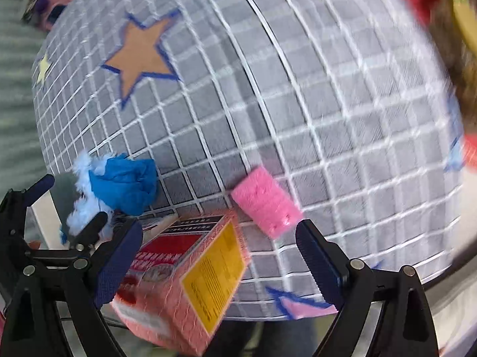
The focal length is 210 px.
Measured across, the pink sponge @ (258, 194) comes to 4.1 cm.
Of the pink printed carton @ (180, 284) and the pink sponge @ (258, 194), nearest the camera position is the pink printed carton.
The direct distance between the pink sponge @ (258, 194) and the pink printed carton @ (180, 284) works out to 10.9 cm.
